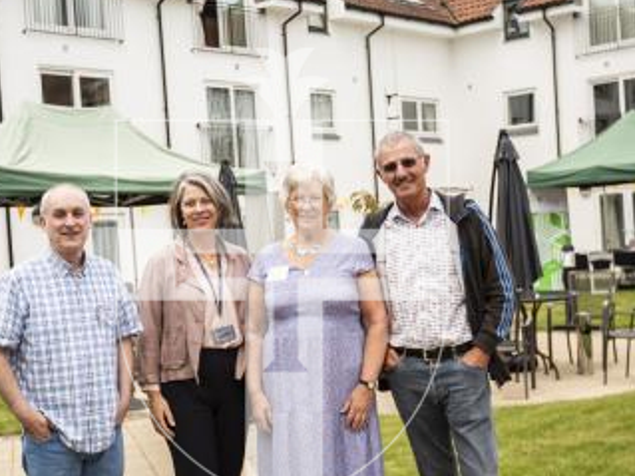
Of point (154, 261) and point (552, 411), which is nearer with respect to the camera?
point (154, 261)

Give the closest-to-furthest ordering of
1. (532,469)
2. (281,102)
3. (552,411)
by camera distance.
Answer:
(281,102) → (532,469) → (552,411)

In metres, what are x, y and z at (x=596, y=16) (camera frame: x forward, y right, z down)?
(24.49, 7.09, -5.62)

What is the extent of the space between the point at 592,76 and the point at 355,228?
22.4 meters

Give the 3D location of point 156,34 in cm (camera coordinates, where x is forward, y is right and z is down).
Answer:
(1830, -314, -394)

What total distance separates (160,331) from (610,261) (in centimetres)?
1790

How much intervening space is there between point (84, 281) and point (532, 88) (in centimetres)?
2326

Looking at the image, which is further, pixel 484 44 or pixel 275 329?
pixel 484 44

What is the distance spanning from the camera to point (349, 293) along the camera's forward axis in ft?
11.3

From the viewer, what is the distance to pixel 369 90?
11.5 ft

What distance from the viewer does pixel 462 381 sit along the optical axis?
3.60 m

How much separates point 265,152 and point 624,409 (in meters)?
5.42

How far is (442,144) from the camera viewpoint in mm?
3762

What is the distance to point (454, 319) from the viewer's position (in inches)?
142

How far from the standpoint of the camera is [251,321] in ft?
11.4

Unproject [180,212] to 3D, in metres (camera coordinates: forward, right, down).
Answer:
(3.47, -0.51, -0.10)

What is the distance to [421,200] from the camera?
363 centimetres

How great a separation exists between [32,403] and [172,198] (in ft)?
2.97

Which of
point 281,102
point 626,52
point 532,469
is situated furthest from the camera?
point 626,52

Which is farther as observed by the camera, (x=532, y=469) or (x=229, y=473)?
(x=532, y=469)

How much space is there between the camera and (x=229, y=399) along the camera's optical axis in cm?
361

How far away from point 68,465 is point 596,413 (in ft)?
17.4

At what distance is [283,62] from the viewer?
3.21 meters
